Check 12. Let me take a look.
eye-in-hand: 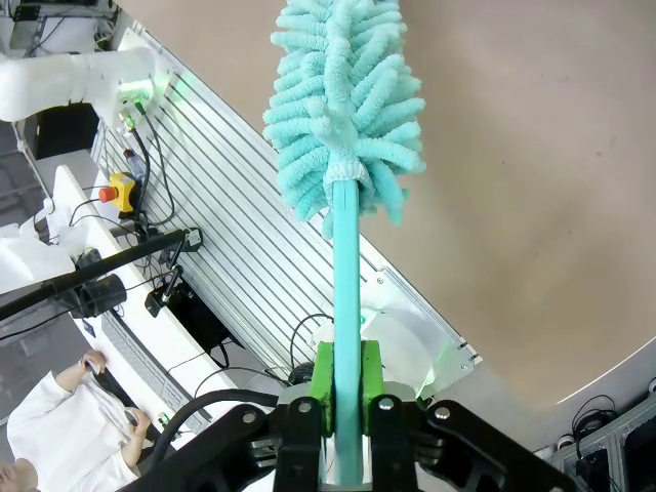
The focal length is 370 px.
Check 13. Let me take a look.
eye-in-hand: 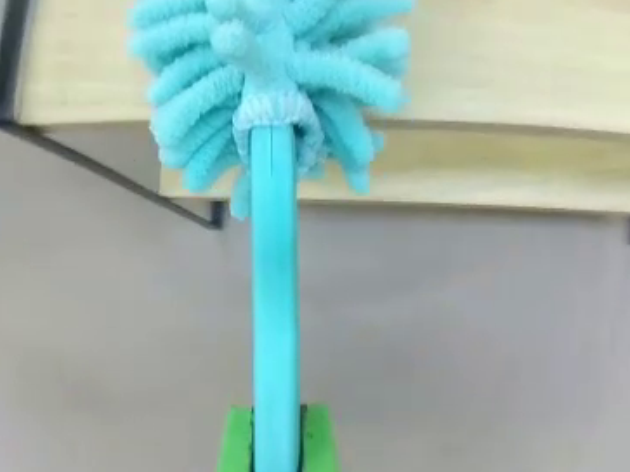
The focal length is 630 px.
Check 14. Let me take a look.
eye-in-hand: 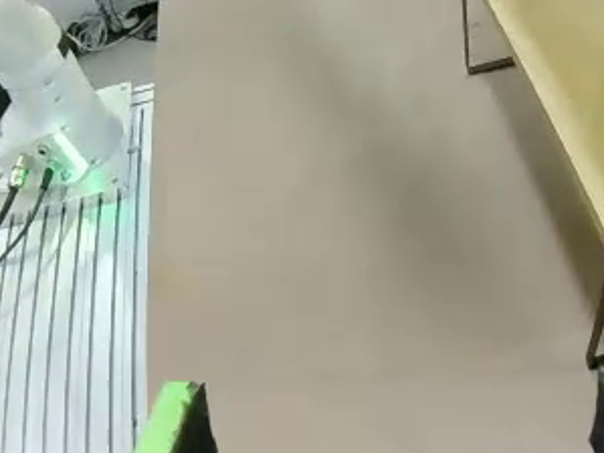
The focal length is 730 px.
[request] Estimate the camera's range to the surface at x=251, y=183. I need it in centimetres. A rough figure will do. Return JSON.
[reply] {"value_cm": 80}
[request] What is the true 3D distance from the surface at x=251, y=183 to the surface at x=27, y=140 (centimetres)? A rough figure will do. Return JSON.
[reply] {"value_cm": 41}
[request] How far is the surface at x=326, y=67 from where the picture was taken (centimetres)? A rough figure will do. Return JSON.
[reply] {"value_cm": 89}
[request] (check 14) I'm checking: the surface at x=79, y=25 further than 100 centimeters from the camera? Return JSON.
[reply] {"value": true}
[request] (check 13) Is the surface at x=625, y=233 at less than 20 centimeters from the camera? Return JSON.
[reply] {"value": false}
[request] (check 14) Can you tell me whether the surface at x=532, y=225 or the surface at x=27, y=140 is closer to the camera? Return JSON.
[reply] {"value": "surface at x=532, y=225"}
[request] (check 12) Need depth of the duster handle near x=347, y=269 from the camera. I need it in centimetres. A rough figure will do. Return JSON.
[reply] {"value_cm": 13}
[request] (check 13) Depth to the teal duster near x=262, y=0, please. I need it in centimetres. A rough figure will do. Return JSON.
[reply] {"value_cm": 13}
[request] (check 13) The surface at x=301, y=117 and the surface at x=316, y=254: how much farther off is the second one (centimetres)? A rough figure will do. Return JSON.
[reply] {"value_cm": 43}
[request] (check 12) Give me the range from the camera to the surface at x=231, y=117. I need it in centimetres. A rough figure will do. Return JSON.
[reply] {"value_cm": 65}
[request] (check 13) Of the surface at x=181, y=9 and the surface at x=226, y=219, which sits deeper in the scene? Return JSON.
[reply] {"value": "surface at x=226, y=219"}
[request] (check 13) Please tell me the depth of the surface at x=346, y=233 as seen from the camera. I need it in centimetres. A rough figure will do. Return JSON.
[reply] {"value_cm": 56}
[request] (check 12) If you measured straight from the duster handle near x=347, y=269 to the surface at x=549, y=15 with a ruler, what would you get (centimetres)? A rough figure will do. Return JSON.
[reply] {"value_cm": 35}
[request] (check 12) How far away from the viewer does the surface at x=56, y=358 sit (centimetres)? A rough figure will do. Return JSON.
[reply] {"value_cm": 250}
